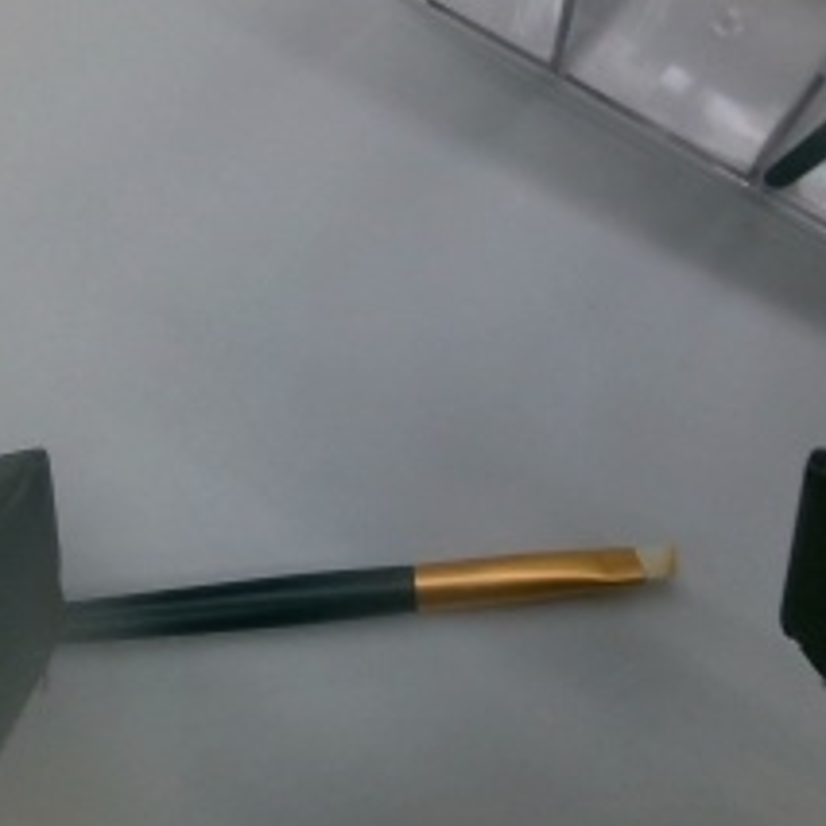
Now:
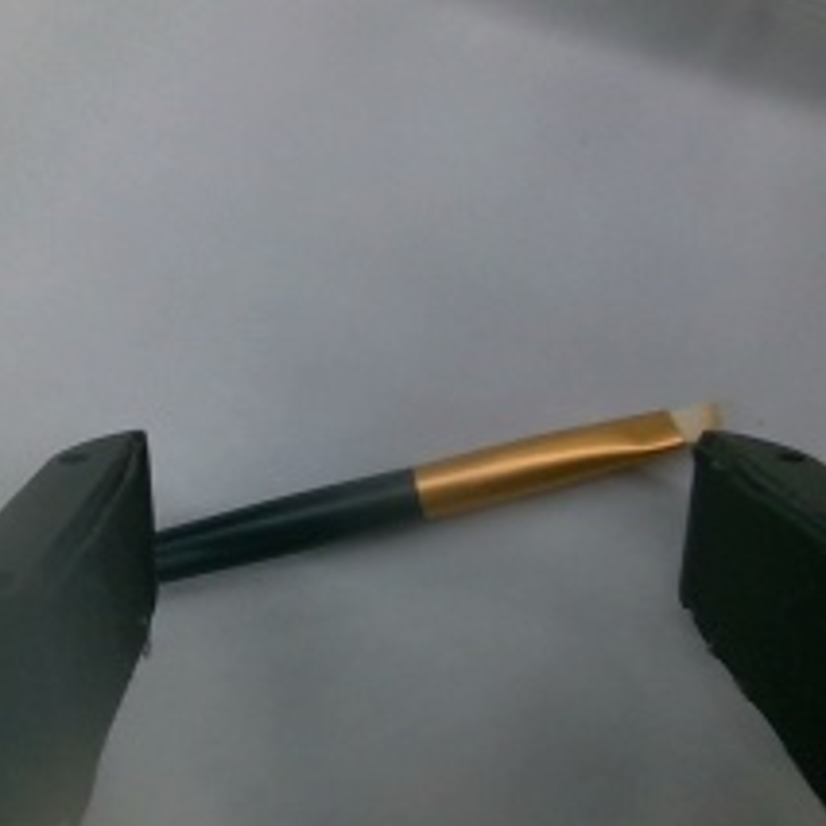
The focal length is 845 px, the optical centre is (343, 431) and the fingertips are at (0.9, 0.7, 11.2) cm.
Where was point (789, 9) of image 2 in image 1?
[771, 226]
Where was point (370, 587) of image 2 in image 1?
[342, 669]
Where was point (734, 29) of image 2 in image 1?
[726, 234]
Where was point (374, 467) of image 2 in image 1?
[345, 565]
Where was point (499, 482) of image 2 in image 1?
[478, 590]
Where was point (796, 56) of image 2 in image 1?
[773, 266]
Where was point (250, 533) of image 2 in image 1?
[204, 608]
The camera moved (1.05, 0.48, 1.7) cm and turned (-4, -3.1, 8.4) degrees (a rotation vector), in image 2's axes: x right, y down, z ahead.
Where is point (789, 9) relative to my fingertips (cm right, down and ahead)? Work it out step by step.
Match in image 1: (771, 226)
Lens distortion: small
With the camera's turn undone = (771, 226) rotated by (4, 3.1, -8.4) degrees = (799, 88)
Shift in y = 88 - 9 = 79 px
Pixels from centre = 88 - 431 = -343 px
Depth = (focal length * move down - pixels from centre * move ahead) / shift = (845 * 0.48 - (-343) * 1.7) / 79 = (405.6 - (-583.1)) / 79 = 988.7 / 79 = 12.5 cm
Right of the camera = (x - centre x) * depth / focal length = (789 - 343) * 12.5 / 845 = 6.6 cm
Down from the camera = (y - centre y) * depth / focal length = (9 - 431) * 12.5 / 845 = -6.2 cm
From the fingertips = (right, down, depth) - fingertips = (6.6, -6.2, 12.5) - (0.9, 0.7, 11.2) = (5.7, -6.9, 1.3) cm
Between the fingers? no
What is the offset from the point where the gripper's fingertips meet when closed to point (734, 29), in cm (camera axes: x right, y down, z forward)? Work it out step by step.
Match in image 1: (726, 234)
Lens distortion: small
With the camera's turn undone = (726, 234) rotated by (4, 3.1, -8.4) degrees = (752, 104)
Shift in y = 104 - 29 = 75 px
Pixels from centre = 104 - 431 = -327 px
Depth = (focal length * move down - pixels from centre * move ahead) / shift = (845 * 0.48 - (-327) * 1.7) / 75 = (405.6 - (-555.9)) / 75 = 961.5 / 75 = 12.8 cm
Right of the camera = (x - centre x) * depth / focal length = (734 - 343) * 12.8 / 845 = 5.9 cm
Down from the camera = (y - centre y) * depth / focal length = (29 - 431) * 12.8 / 845 = -6.1 cm
From the fingertips = (right, down, depth) - fingertips = (5.9, -6.1, 12.8) - (0.9, 0.7, 11.2) = (5.0, -6.8, 1.6) cm
Between the fingers? no
